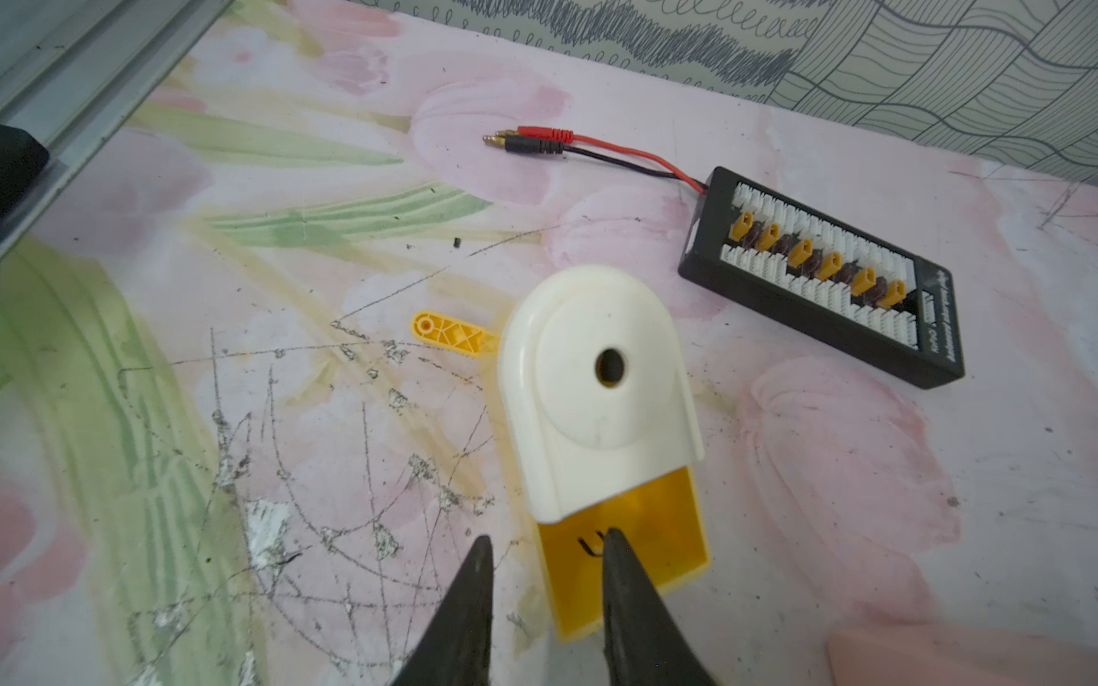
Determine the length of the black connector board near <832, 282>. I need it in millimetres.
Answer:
Estimated 146 millimetres.
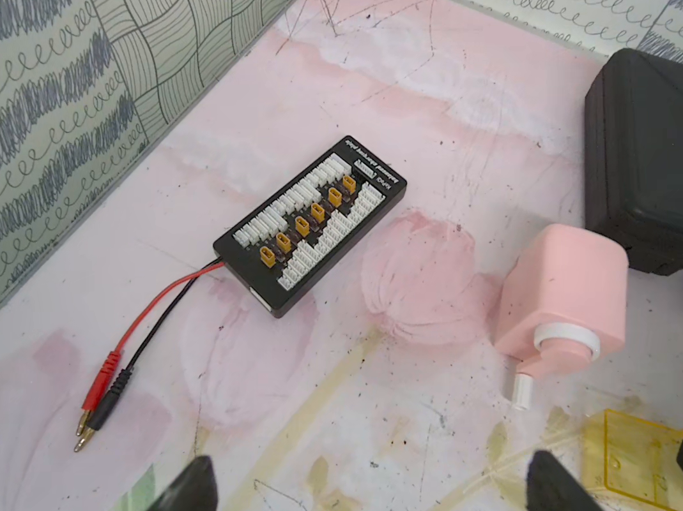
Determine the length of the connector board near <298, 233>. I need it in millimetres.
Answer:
Estimated 141 millimetres.
